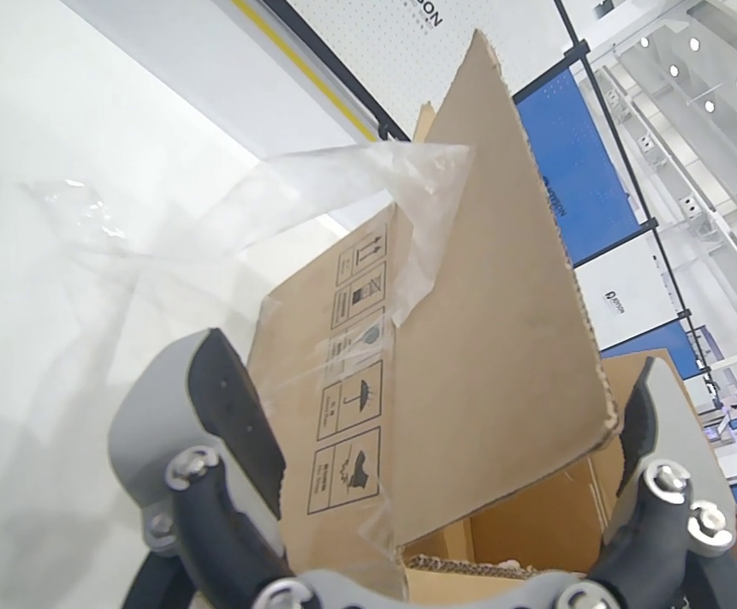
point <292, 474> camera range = 22 cm
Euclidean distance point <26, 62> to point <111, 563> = 35 cm
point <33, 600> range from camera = 19 cm
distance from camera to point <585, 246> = 292 cm
